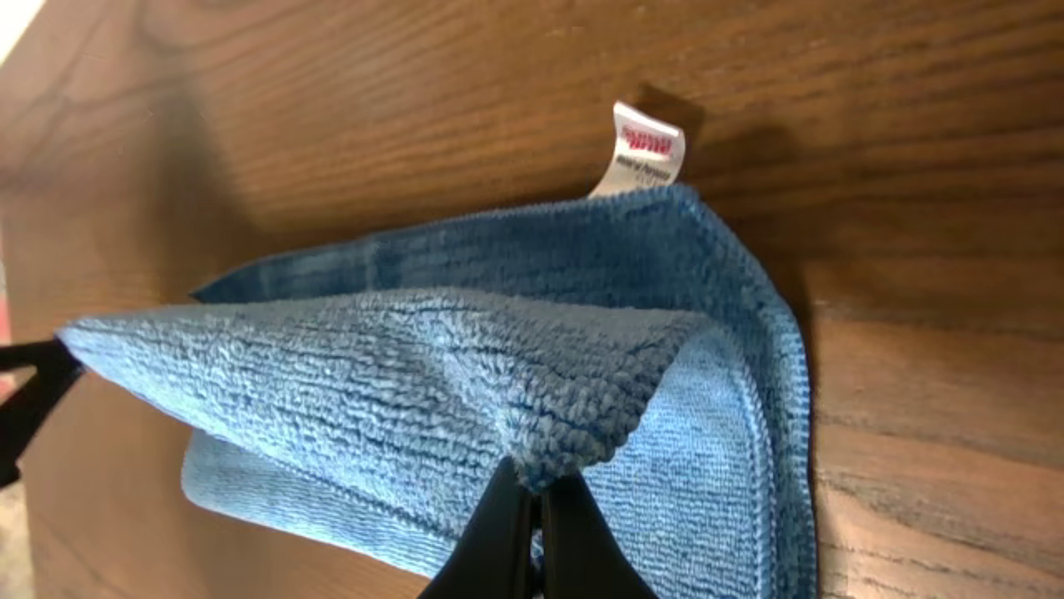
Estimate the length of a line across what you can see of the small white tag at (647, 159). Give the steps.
Real span ≈ 1.8 cm
Edge pixels: (615, 151), (678, 168)
Span in pixels = √((678 − 615)² + (168 − 151)²) = 65 px
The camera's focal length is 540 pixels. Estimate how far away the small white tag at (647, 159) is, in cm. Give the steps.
Depth = focal length × real span ÷ span in pixels = 540 × 1.8 ÷ 65 = 15.0 cm
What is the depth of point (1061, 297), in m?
0.101
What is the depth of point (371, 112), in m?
0.220
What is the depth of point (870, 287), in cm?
11.9
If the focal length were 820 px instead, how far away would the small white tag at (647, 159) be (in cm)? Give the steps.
Depth = focal length × real span ÷ span in pixels = 820 × 1.8 ÷ 65 = 22.7 cm
